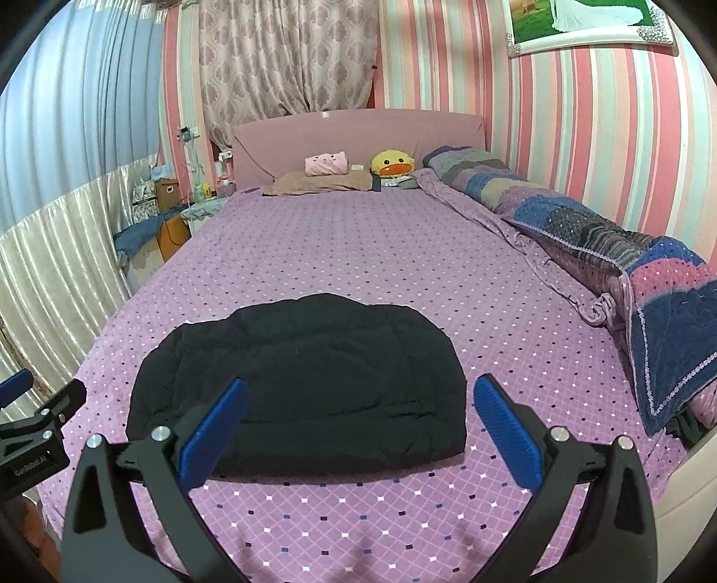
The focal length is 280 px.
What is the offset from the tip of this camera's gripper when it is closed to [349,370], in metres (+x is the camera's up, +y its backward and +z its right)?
(-0.065, -0.235, -0.015)

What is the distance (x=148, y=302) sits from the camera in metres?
0.696

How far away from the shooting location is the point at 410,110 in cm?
172.4

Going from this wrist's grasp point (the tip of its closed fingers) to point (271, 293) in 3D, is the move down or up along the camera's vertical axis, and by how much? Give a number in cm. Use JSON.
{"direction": "up", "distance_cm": 4.2}

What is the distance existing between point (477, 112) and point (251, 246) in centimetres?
206.1

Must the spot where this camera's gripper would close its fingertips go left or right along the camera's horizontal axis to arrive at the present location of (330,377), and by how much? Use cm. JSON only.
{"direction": "left", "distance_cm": 4.0}

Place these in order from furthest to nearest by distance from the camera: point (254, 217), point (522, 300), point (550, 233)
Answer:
1. point (254, 217)
2. point (550, 233)
3. point (522, 300)

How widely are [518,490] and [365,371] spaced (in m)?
0.296

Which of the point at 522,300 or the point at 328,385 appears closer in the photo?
the point at 328,385

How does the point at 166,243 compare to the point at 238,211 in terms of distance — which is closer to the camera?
the point at 238,211

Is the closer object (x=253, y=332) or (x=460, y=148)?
(x=253, y=332)

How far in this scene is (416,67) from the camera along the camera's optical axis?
156.5 cm

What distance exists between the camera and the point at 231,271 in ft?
2.780

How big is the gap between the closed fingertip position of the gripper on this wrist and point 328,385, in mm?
240

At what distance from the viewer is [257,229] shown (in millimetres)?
1159

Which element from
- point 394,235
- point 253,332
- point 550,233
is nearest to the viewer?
point 253,332

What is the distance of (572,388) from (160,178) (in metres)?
2.718

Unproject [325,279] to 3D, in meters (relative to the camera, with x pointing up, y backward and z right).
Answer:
(0.043, -0.782, -0.098)

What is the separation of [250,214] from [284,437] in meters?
1.299

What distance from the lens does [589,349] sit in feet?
1.544

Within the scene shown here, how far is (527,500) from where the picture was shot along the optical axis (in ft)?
0.832

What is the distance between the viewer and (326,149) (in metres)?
1.801

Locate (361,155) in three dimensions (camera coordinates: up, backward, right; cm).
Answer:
(100.2, -182.1, 1.6)

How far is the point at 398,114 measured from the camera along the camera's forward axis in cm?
173.2

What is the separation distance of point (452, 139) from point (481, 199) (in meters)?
0.957

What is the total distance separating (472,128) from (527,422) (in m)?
2.310

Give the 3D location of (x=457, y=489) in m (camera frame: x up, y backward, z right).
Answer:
(-0.269, -0.295, 0.135)
